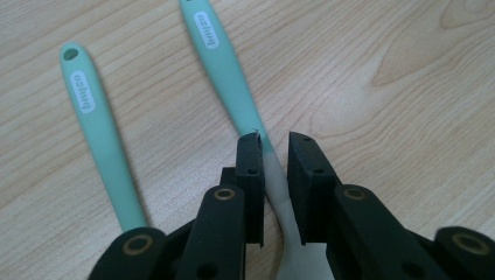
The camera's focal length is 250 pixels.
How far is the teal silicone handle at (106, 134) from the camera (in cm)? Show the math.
Real size: about 1.4 cm
Edges: (87, 141), (117, 131)
Size in pixels = sqrt((117 - 87)^2 + (141 - 131)^2) = 32 px
Distance from the camera = focal length * real size / size in pixels = 250 * 1.4 / 32 = 10.9 cm
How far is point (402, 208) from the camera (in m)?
0.111
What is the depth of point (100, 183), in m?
0.114
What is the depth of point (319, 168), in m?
0.075
